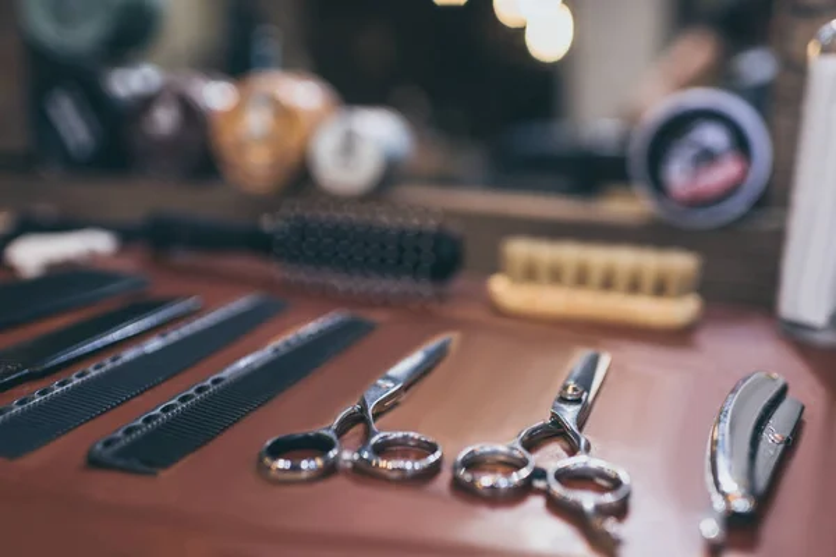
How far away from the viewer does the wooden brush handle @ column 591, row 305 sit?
Approximately 74.9 centimeters
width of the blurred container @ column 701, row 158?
Approximately 8.8 centimeters
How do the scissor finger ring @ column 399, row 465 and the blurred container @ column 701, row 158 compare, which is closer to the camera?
The scissor finger ring
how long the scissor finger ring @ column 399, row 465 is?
Approximately 3.7 centimeters
